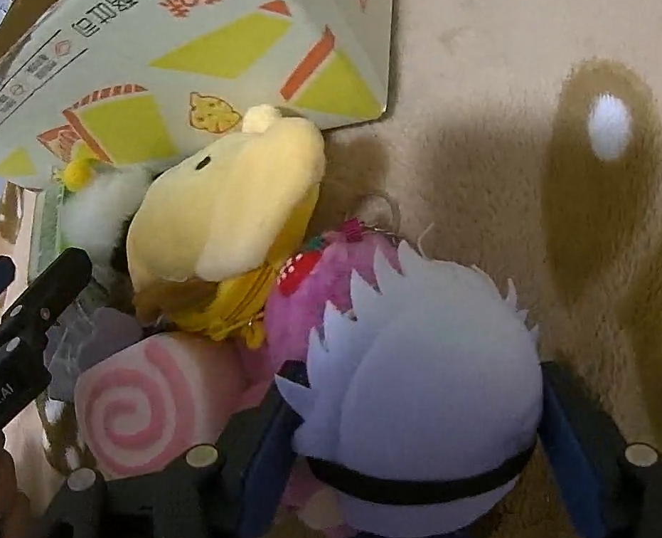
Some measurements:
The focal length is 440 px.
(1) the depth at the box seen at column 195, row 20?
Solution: 113mm
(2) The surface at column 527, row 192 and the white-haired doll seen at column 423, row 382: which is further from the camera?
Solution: The surface at column 527, row 192
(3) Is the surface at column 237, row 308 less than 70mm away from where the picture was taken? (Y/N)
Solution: N
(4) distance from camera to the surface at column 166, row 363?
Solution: 144mm
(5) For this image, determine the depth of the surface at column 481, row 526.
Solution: 132mm
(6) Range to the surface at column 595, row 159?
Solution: 132mm
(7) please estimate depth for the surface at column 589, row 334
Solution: 125mm
